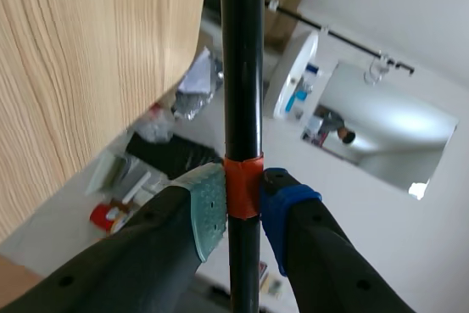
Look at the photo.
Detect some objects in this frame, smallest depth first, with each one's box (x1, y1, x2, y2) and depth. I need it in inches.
clear plastic bag: [133, 103, 175, 143]; 71.8 in
clear plastic bag: [171, 48, 223, 120]; 73.6 in
black cloth: [126, 132, 223, 180]; 79.6 in
rectangular wall mirror: [301, 63, 457, 199]; 88.0 in

